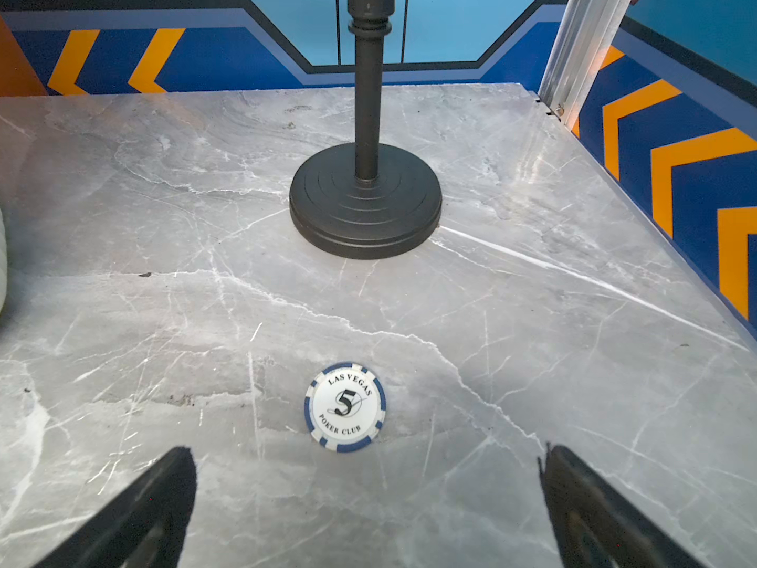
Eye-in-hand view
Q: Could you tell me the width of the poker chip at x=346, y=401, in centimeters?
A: 3.9
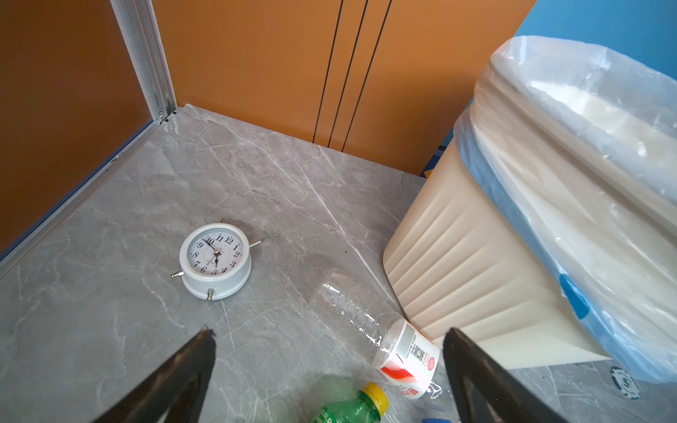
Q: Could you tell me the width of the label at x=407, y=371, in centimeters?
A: 4.9
